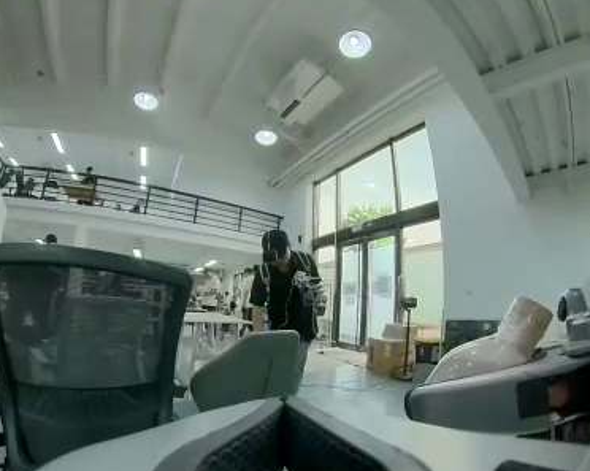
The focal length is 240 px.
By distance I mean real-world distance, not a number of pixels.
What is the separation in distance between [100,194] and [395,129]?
18.713 ft

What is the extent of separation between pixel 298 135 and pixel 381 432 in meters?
5.763

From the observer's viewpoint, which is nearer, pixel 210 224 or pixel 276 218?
pixel 210 224

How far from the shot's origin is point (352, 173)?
17.157 feet

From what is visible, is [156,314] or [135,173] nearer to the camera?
[156,314]

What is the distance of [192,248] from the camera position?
486.6cm

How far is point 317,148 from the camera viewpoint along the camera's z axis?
5049 millimetres

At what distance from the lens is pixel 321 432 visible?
0.223 ft

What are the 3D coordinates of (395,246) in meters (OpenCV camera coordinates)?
(1.749, 0.154, 4.052)

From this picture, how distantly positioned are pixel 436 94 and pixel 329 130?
2137 millimetres

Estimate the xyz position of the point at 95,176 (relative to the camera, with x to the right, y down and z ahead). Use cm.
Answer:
(-380.4, -132.1, 385.0)

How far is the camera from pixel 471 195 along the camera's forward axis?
309.2cm

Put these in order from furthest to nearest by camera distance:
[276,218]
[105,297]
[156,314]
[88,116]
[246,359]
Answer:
[276,218] > [88,116] > [246,359] > [156,314] > [105,297]

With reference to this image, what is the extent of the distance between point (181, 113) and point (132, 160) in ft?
4.606

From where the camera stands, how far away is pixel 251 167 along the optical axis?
576.9 cm

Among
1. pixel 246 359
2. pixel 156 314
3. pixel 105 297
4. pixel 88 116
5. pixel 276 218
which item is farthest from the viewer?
pixel 276 218

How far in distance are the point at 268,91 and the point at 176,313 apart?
483.7 cm

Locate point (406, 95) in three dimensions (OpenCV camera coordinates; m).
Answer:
(1.873, -2.405, 3.756)

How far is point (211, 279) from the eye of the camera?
4.098 metres

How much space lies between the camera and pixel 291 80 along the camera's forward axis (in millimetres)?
3940

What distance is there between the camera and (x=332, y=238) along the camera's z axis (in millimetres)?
5185

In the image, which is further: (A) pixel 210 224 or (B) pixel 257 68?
(A) pixel 210 224

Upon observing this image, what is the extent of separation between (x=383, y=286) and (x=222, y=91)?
4.626m
